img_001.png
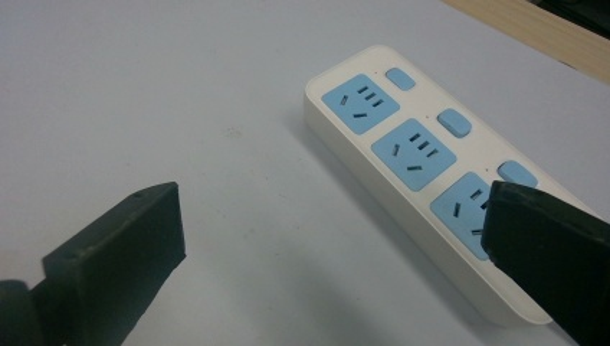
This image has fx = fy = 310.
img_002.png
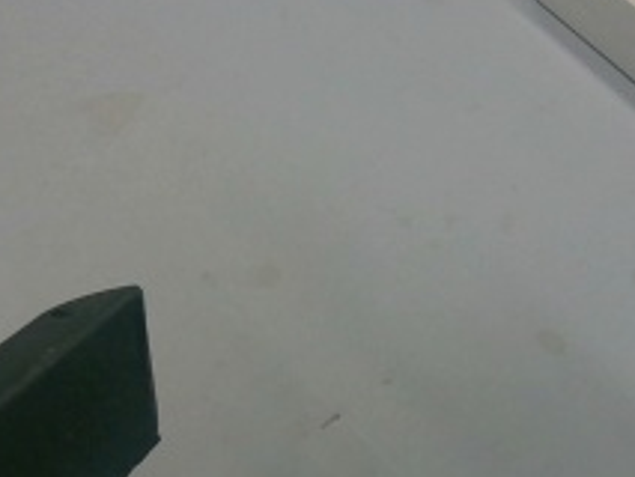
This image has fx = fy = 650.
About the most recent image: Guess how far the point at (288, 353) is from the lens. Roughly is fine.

186mm.

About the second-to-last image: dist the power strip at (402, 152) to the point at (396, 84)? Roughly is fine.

47mm.

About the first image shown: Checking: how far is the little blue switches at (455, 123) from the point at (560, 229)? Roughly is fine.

112mm.

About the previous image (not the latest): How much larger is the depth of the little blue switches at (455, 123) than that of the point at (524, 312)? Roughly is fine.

40mm.

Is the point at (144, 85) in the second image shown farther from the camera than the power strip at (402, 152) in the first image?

Yes.

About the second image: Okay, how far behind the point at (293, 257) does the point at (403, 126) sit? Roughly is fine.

35mm.

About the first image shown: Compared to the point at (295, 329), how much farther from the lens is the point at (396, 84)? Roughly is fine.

36mm.

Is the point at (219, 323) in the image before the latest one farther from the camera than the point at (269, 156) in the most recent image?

No.

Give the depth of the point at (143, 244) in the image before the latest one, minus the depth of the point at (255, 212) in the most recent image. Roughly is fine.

-143mm.

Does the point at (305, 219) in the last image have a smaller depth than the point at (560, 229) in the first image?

No.

